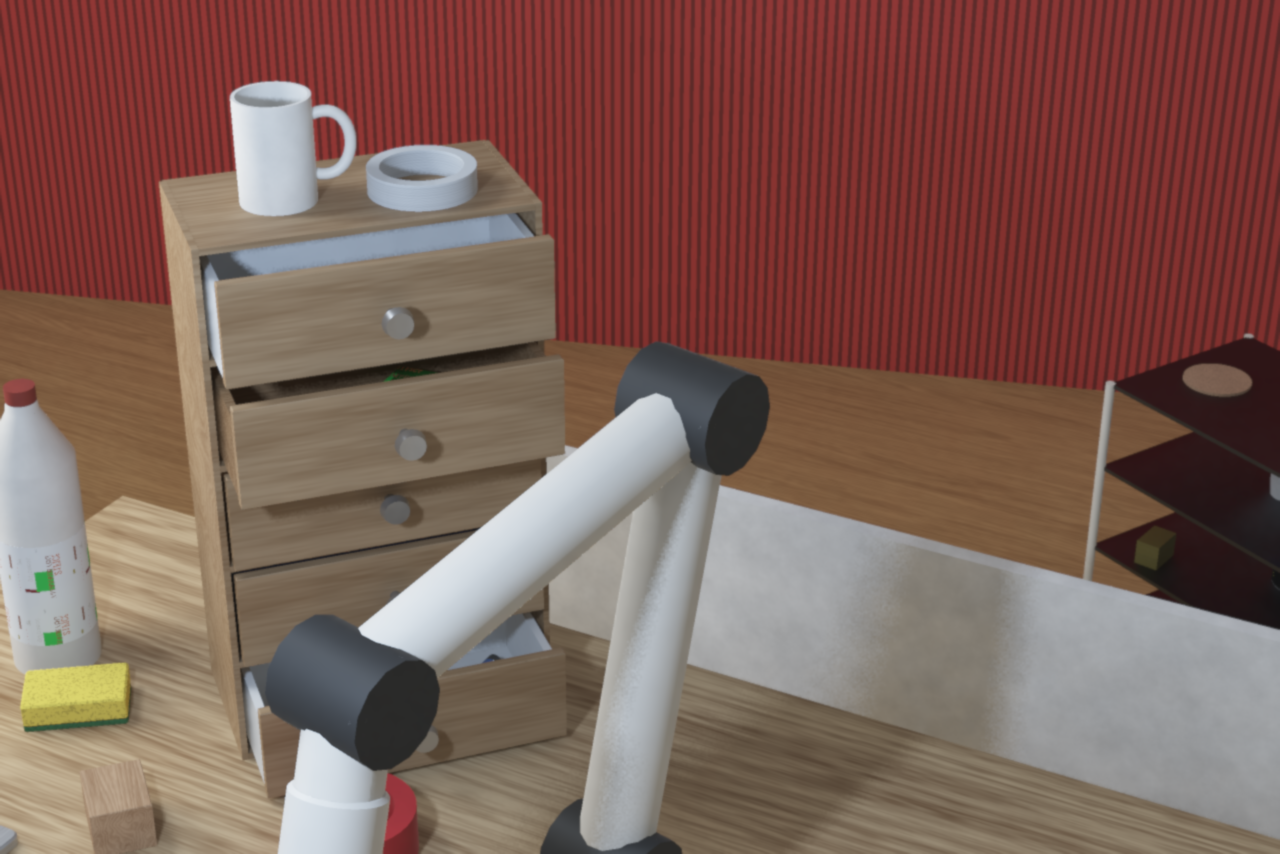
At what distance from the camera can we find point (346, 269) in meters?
1.85

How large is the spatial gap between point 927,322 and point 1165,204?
1.768ft

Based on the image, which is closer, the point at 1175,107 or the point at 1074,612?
the point at 1074,612

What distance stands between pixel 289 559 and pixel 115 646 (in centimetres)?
36.3

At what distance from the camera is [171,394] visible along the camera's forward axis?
451.1 centimetres

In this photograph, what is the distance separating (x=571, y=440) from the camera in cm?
434.4

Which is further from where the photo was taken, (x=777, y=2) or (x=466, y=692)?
(x=777, y=2)

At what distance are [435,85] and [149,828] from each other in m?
2.75

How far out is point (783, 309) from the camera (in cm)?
459.9

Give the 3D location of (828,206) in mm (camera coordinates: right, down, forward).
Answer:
(383, -448, 4471)

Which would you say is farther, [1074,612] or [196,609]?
[196,609]

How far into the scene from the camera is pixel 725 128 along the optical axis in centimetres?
443.7

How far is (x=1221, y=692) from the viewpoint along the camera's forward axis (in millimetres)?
2145

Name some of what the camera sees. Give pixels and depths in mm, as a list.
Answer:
- bottle [43, 540]: 2153 mm
- sponge [76, 697]: 2147 mm

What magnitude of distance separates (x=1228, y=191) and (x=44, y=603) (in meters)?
2.80

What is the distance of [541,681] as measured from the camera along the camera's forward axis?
209.4cm

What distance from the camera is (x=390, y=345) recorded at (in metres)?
1.89

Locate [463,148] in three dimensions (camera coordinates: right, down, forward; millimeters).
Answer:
(-166, -262, 2069)
